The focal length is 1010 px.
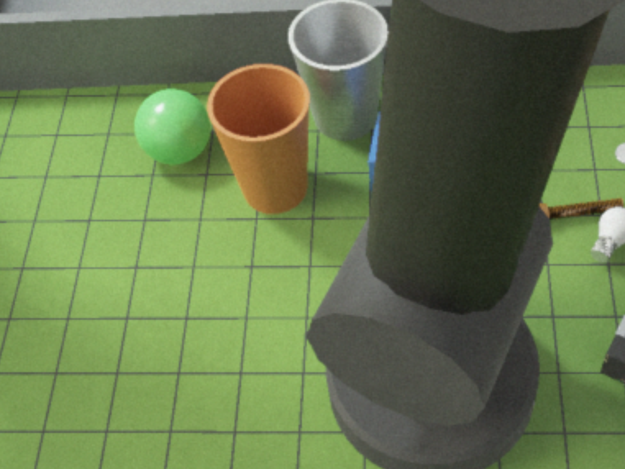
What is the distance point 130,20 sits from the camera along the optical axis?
2.537 feet

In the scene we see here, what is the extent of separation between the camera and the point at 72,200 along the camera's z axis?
0.770 meters

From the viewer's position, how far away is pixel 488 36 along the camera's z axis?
0.331m

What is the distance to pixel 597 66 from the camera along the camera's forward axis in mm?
801

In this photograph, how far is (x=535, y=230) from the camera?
1.784 ft
